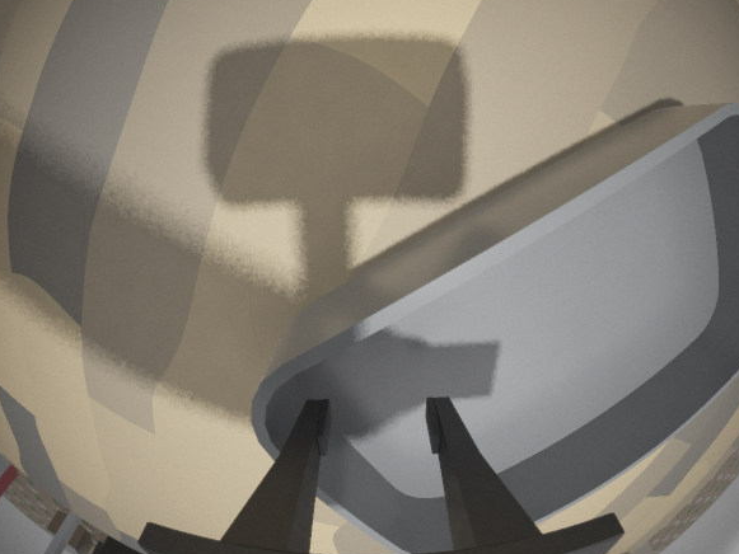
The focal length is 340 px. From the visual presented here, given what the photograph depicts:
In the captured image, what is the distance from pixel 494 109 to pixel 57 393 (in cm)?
24.4

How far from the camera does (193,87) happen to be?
8.5 centimetres

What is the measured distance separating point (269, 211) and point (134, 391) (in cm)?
10.6

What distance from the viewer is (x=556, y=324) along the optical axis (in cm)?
10.7

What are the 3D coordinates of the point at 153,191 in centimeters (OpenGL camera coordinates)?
(-7.2, 2.9, -9.5)

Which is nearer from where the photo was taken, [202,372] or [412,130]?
[412,130]

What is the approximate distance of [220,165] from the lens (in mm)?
93

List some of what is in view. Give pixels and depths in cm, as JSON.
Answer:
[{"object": "tray", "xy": [541, 327], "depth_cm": 10.7}]

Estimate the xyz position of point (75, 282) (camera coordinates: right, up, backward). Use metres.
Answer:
(-0.124, -0.001, -0.104)

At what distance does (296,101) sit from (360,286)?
5.7 cm

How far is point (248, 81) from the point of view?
0.281 ft

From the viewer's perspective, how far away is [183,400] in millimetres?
121

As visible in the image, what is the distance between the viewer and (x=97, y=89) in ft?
0.269

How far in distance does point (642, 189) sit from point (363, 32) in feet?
0.358

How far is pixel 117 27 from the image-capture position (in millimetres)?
75

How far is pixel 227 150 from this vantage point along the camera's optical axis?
9.2 cm

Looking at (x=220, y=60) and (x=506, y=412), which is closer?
(x=220, y=60)
